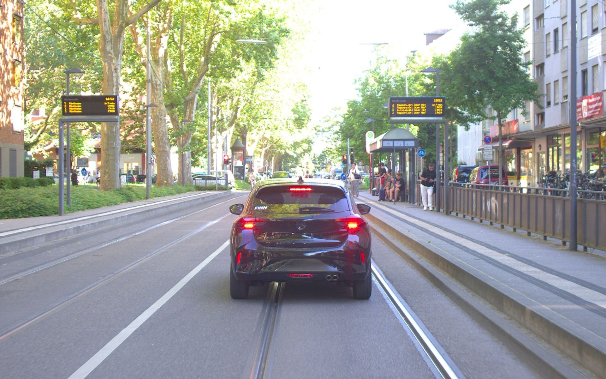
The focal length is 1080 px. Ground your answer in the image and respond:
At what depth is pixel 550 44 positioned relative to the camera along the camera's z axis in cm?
6158

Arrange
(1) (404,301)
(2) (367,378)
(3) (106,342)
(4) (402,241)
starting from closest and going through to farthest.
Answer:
(2) (367,378)
(3) (106,342)
(1) (404,301)
(4) (402,241)

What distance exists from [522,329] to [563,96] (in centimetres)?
5104

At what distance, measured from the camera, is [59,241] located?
2140 cm

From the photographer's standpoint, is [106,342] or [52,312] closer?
[106,342]

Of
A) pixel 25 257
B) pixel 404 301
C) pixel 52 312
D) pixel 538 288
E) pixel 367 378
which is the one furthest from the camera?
pixel 25 257

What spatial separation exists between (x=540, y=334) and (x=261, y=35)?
5682 cm

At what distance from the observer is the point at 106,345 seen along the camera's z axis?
9454 millimetres

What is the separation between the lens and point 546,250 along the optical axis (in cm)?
1719

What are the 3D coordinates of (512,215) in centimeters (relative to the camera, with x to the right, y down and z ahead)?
(466, 65, 2384)

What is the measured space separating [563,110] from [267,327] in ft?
165

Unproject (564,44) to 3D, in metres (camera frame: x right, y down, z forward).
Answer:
(14.27, -7.61, 58.54)

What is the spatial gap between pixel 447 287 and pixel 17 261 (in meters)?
7.77

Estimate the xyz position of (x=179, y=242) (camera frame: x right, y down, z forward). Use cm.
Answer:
(-264, 122, 2357)

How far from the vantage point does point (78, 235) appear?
23.6 meters

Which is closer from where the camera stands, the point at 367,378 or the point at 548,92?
the point at 367,378

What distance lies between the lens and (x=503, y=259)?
49.2 ft

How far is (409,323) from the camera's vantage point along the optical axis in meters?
11.0

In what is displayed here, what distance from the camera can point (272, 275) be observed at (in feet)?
39.7

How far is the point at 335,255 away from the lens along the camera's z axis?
39.9ft

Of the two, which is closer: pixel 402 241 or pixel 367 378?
pixel 367 378

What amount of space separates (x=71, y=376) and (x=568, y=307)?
436cm

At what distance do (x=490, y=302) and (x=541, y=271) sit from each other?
207 centimetres
